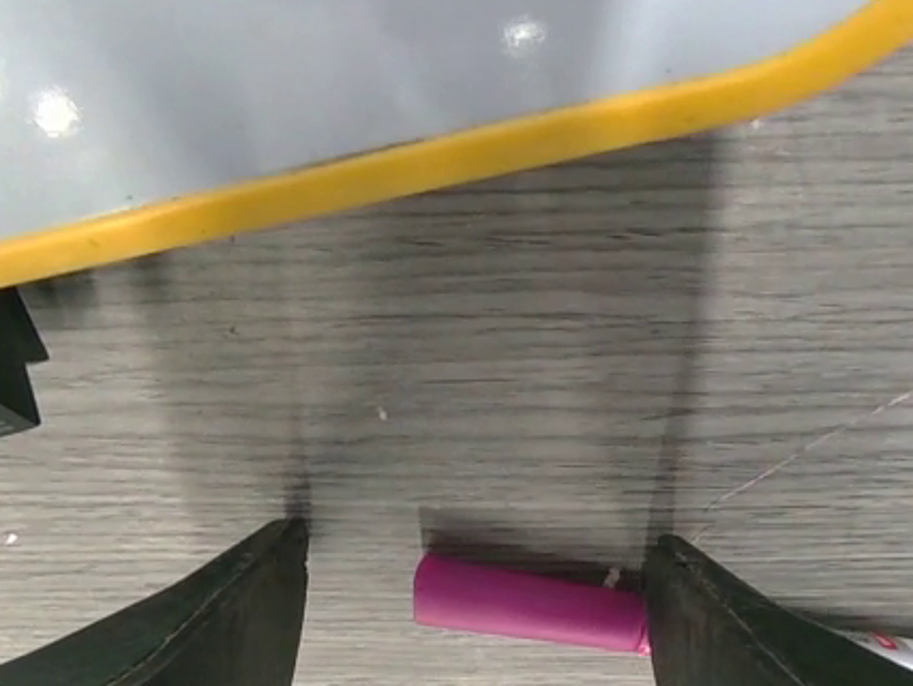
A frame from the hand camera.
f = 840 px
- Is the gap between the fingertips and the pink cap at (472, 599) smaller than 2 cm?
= Yes
